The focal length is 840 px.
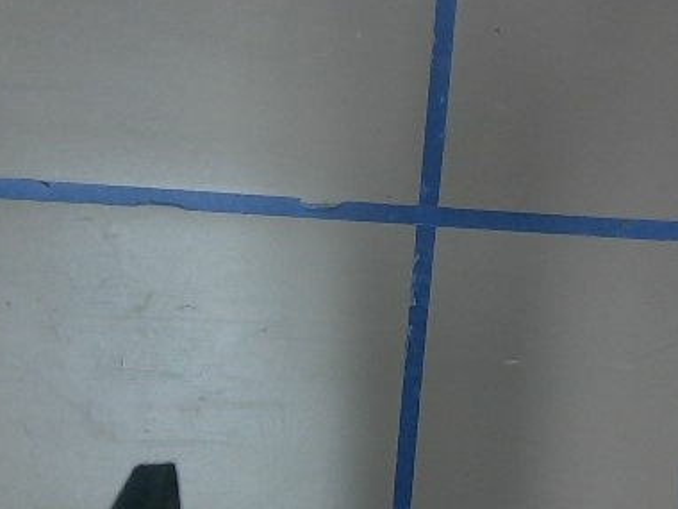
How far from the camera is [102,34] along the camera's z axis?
0.402 m

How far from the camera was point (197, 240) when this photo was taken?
420 mm

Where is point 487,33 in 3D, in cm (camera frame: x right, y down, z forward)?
(7.1, -10.6, 39.9)

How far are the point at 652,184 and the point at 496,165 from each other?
79 millimetres

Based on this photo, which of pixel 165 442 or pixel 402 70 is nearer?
pixel 402 70

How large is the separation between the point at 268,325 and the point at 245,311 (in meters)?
0.014

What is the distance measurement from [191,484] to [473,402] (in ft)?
0.511

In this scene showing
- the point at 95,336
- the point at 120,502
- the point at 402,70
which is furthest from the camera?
the point at 95,336

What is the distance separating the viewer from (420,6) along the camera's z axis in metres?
0.398

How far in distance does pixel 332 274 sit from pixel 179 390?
0.330 ft

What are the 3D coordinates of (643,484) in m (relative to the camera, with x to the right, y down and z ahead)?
(0.164, 0.124, 0.441)

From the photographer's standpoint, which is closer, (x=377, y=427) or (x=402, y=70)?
(x=402, y=70)

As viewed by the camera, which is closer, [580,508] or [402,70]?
[402,70]

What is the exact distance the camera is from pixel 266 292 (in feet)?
1.391

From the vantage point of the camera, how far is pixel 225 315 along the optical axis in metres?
0.427

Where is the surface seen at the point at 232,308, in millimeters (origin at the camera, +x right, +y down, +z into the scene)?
(-54, 27, 426)

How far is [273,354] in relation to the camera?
43.0 centimetres

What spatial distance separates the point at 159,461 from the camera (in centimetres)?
44.2

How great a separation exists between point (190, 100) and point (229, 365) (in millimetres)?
134

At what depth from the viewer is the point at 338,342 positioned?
429 millimetres

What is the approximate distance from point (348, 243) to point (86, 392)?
15.6cm

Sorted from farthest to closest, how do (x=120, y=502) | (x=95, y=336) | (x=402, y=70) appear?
(x=95, y=336), (x=402, y=70), (x=120, y=502)

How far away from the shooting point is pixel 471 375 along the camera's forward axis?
43.1 cm
